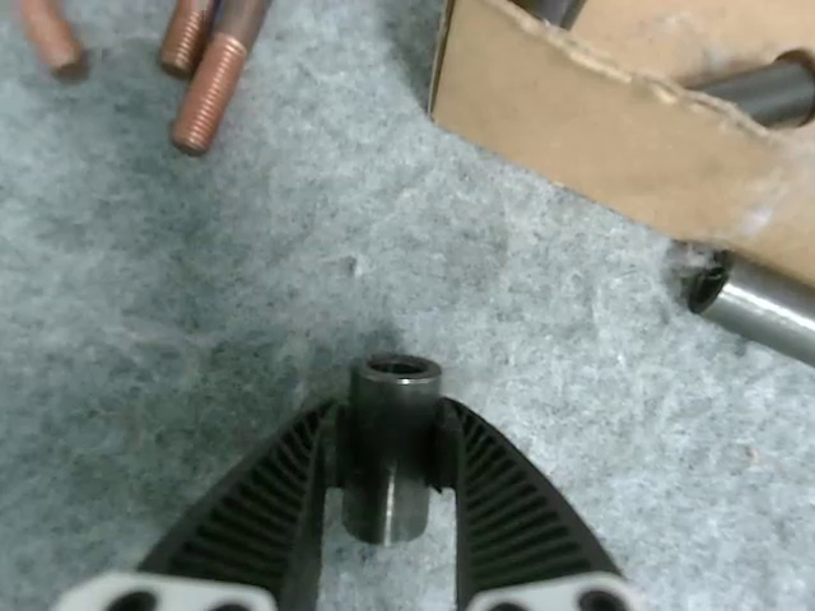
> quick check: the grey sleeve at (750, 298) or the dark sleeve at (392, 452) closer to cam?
The dark sleeve is nearer the lens.
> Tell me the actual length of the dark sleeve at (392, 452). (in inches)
I'd put the dark sleeve at (392, 452) at 1.5 inches.
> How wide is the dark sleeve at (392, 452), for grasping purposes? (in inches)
I'd put it at 0.7 inches.
